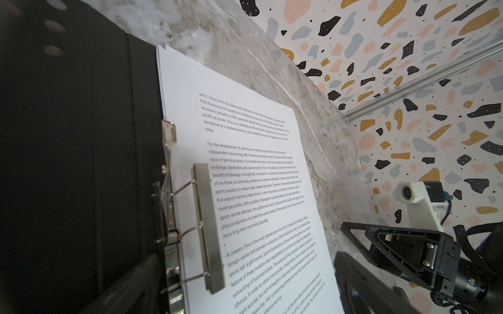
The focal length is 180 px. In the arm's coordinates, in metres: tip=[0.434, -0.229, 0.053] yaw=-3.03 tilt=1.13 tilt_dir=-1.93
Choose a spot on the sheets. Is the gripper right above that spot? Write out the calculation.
Sheets: pixel (258, 163)
Where the gripper would land: (207, 265)
Offset right in the image ≈ 0.054 m
Offset up in the image ≈ 0.090 m
Image right, in the arm's axes = (cos(yaw), sin(yaw)) = (cos(-3.03), sin(-3.03)) = (-0.994, -0.111)
Image up, in the arm's axes = (-sin(yaw), cos(yaw)) = (0.111, -0.994)
Move = offset right · image right + offset up · image up = 0.054 · (-0.994, -0.111) + 0.090 · (0.111, -0.994) = (-0.044, -0.095) m
New position = tip + move = (0.434, -0.229) + (-0.044, -0.095) = (0.390, -0.324) m
Length of the move = √((-0.044)² + (-0.095)²) = 0.105 m
Lined up (within 0.02 m)? 0.105 ≥ 0.02, so no
